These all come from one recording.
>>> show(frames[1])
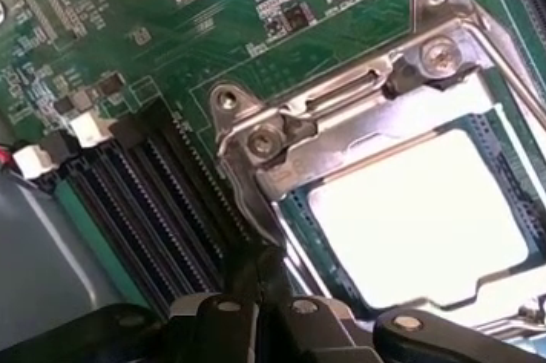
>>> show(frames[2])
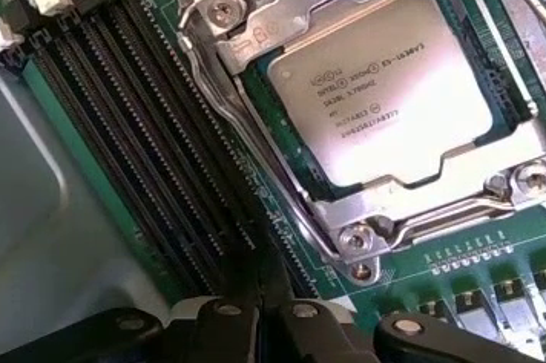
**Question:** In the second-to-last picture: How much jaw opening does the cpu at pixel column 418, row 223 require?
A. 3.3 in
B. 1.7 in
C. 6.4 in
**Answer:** B.

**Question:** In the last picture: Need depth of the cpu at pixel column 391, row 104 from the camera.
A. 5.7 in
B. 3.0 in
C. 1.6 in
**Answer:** A.

